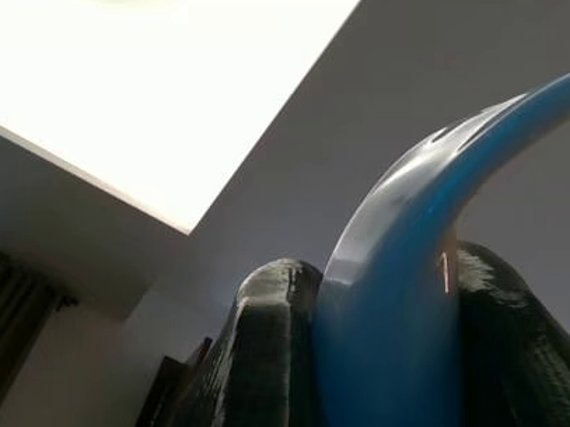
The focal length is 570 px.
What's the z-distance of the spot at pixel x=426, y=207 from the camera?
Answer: 2.7 inches
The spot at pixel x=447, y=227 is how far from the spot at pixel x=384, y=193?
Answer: 0.4 inches
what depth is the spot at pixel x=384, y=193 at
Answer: 3.0 inches
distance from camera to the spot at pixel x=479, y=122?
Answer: 2.8 inches
